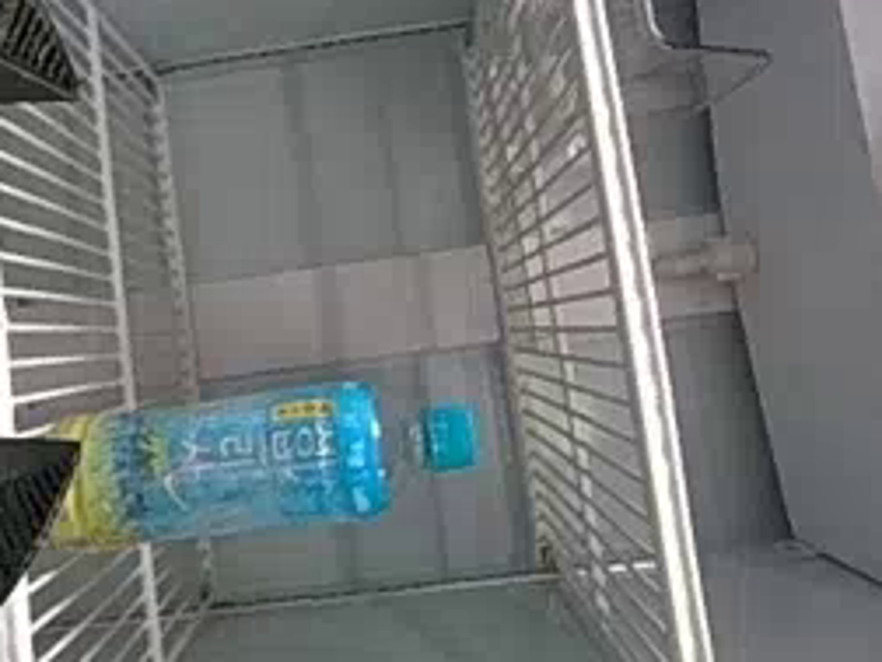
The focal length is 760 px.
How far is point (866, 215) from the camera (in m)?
0.461
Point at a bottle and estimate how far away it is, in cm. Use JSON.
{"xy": [267, 460], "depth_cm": 34.5}
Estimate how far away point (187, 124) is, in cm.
69.0
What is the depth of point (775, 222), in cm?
56.3
